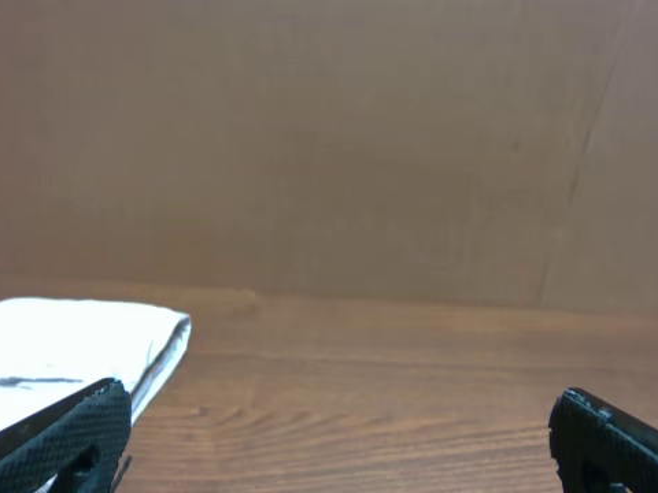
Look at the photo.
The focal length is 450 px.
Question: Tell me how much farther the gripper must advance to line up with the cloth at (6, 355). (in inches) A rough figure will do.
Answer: approx. 10 inches

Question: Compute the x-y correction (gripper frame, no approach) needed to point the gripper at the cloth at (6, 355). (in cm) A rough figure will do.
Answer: 31 centimeters left; 19 centimeters down

